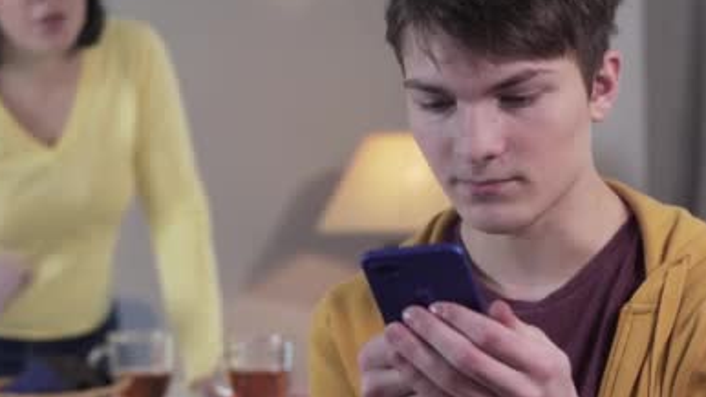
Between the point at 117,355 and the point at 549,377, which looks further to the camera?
the point at 117,355

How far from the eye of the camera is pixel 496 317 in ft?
2.60

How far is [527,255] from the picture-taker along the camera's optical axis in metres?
0.99

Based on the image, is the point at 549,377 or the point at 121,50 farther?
the point at 121,50

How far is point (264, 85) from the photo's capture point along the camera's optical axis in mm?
2005

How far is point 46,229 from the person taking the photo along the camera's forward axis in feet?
6.09

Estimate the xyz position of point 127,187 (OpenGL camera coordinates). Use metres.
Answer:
(-0.35, 0.02, -1.90)

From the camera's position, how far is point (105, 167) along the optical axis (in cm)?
188

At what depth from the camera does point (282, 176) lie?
204 cm

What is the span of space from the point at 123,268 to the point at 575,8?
1176 mm

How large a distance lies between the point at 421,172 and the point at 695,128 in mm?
472

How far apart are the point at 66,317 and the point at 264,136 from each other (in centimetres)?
43

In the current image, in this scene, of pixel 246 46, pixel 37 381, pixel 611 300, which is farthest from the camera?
pixel 246 46

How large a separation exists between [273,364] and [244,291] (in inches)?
9.0

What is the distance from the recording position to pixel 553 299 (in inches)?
38.0

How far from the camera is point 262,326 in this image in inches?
80.2

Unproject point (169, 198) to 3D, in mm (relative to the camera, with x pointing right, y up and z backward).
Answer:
(-293, 0, -1952)

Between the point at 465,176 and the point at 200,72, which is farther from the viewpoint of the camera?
the point at 200,72

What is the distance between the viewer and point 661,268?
3.12 ft

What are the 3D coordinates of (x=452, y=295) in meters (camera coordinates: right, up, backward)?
(0.07, -0.06, -0.81)

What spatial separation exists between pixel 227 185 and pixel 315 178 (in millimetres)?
153

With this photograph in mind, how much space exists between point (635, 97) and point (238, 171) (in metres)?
0.65

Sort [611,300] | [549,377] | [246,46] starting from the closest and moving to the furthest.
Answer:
[549,377], [611,300], [246,46]
